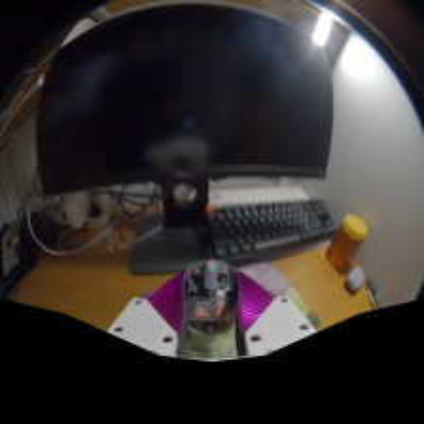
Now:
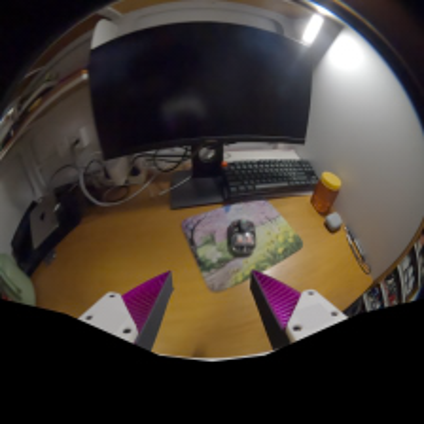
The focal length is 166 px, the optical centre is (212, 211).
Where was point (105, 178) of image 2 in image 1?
[62, 216]
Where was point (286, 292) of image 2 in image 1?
on the gripper
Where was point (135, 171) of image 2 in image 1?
[95, 210]
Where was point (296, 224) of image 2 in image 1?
[310, 294]
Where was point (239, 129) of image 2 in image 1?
[233, 155]
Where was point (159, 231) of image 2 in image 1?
[113, 306]
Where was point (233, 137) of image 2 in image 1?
[223, 168]
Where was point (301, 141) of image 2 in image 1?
[322, 174]
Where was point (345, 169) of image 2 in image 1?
[370, 209]
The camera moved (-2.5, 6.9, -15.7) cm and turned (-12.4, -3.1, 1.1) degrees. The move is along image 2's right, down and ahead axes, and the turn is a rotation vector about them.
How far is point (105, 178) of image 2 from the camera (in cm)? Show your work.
Match in image 1: (62, 216)
Lens distortion: too large to triangulate
Depth ≈ 53.3 cm
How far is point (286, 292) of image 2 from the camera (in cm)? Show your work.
Match in image 1: it moves with the camera, so can't triangulate
Depth ≈ 10.8 cm
